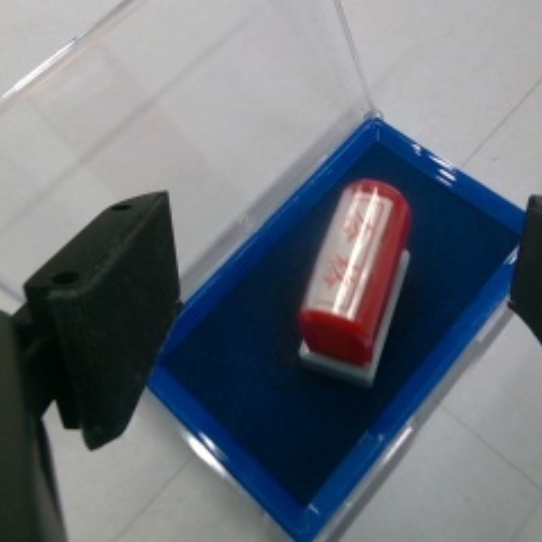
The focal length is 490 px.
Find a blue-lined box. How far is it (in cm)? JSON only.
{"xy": [242, 391], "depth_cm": 16.0}
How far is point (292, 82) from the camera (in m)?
0.226
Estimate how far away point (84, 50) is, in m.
0.245
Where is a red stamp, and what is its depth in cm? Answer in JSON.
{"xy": [355, 276], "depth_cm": 13.6}
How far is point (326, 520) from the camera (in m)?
0.143
